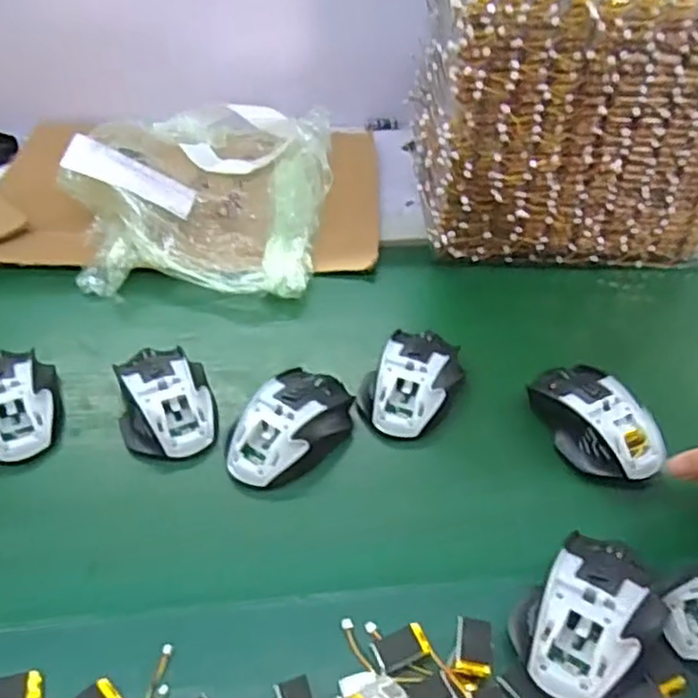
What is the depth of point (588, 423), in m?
0.521
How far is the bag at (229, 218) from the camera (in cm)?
76.4
